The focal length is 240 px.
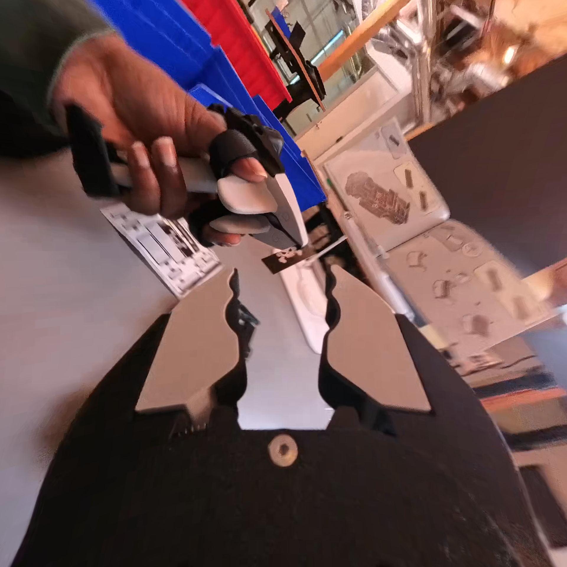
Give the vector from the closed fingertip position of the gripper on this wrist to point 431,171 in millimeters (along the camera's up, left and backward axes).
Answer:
(176, -243, -246)

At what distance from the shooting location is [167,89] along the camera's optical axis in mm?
154

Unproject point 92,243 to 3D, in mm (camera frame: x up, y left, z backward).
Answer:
(33, 158, -196)

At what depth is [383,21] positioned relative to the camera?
11.277ft

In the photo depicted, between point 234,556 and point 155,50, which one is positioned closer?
point 234,556

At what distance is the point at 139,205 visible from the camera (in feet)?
0.555

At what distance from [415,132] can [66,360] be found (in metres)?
0.536

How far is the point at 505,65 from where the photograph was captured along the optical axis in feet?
9.965

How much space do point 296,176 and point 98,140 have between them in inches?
23.53

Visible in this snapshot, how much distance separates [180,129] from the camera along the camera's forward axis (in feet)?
0.535

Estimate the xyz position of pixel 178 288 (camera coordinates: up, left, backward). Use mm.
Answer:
(-5, 107, -241)

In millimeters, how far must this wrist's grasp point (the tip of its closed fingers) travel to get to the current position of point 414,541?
119

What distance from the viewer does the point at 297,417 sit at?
0.297 metres

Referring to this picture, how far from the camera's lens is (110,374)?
0.070m

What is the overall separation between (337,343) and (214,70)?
0.667 meters

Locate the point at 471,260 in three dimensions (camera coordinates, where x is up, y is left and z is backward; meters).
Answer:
(0.032, -0.265, -0.336)

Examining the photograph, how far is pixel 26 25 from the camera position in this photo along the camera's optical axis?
0.125 m

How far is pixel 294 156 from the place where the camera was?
828 mm

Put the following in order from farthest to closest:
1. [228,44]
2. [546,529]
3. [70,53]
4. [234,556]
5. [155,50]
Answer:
[546,529]
[228,44]
[155,50]
[70,53]
[234,556]

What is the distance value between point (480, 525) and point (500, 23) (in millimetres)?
4813

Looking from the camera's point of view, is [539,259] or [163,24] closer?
[539,259]

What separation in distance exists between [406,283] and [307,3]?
742.0 centimetres

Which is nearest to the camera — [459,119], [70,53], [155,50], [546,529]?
[70,53]

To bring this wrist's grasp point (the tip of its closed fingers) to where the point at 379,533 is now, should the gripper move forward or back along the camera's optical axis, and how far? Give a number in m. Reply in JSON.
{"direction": "back", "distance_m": 0.105}

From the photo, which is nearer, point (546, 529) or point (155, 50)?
point (155, 50)

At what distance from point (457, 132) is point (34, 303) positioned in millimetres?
564

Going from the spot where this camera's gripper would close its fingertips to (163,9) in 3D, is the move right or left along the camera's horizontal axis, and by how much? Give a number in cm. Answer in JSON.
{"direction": "left", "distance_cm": 19.2}
